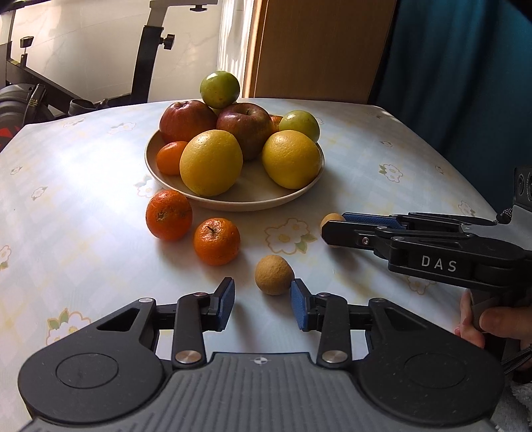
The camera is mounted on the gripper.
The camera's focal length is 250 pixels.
Measured from the camera, the farther of the large yellow lemon @ (211, 161) and the red apple @ (246, 120) is the red apple.
Measured from the camera, the farther of the fruit plate @ (253, 191) and the orange fruit @ (216, 237) is the fruit plate.
In reality, the orange fruit @ (216, 237) is 1.3 in wide.
The real width of the large yellow lemon @ (211, 161) is roughly 2.2 in.
